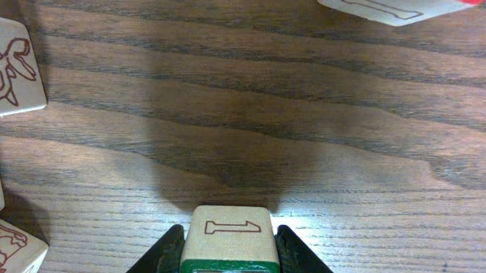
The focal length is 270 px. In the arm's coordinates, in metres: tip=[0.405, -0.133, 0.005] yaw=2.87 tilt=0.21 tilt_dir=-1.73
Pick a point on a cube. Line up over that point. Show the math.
Cube: pixel (229, 263)
Where the gripper would land: (224, 240)
Gap right in the picture ≈ 0.003 m
Gap up in the picture ≈ 0.006 m (measured parallel to the ground, though from here the point appears below the landing spot)
Picture right, in the arm's axes = (cos(yaw), sin(yaw)) = (cos(2.87), sin(2.87)) = (-0.963, 0.268)
Picture up, in the arm's axes = (-sin(yaw), cos(yaw)) = (-0.268, -0.963)
Move = gap right × picture right + gap up × picture up = 0.003 × (-0.963, 0.268) + 0.006 × (-0.268, -0.963) = (-0.004, -0.005) m
New position = tip + move = (0.405, -0.133) + (-0.004, -0.005) = (0.401, -0.138) m
Length of the move = √((-0.004)² + (-0.005)²) = 0.006 m
Already lined up (within 0.02 m)? 0.006 < 0.02, so yes
